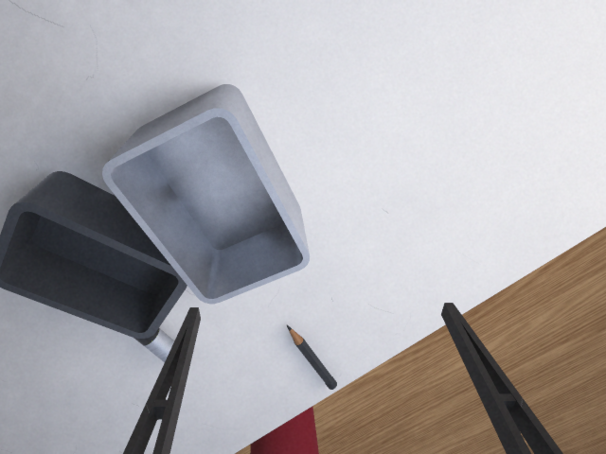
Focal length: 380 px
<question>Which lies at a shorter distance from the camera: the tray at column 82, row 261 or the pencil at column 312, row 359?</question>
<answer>tray</answer>
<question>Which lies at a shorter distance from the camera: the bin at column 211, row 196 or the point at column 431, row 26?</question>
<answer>point at column 431, row 26</answer>
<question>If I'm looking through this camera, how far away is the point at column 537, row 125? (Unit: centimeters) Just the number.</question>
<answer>25.5</answer>
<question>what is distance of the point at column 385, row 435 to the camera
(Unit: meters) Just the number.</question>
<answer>1.600</answer>
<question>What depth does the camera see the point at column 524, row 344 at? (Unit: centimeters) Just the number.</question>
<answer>136.6</answer>
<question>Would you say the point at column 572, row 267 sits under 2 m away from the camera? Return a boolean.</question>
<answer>true</answer>
